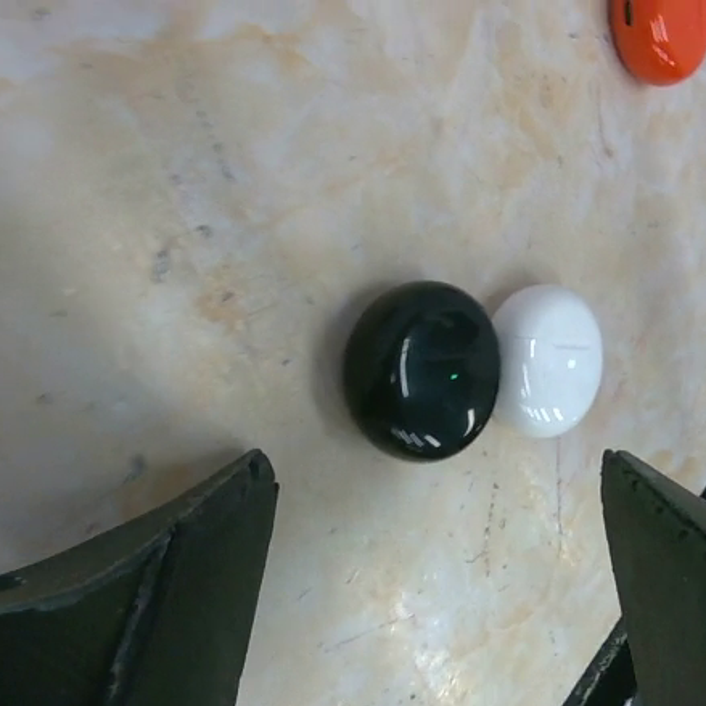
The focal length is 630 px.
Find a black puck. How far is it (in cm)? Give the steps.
Location: (420, 370)
Edge pixels: (421, 282), (421, 460)
Apparent size = 460 − 282 = 178 px
True size ≈ 4.6 cm
Distance from the camera = focal length × true size / apparent size = 630 × 4.6 / 178 = 16.3 cm
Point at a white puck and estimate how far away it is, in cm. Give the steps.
Location: (549, 361)
Edge pixels: (544, 284), (553, 437)
Apparent size = √((553 − 544)² + (437 − 284)²) = 153 px
True size ≈ 4.8 cm
Distance from the camera = focal length × true size / apparent size = 630 × 4.8 / 153 = 19.8 cm
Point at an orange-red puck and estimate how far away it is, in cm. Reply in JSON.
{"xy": [661, 32], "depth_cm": 22.2}
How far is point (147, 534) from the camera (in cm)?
9.5
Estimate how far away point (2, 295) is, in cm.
11.5
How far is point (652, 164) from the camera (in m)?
0.258
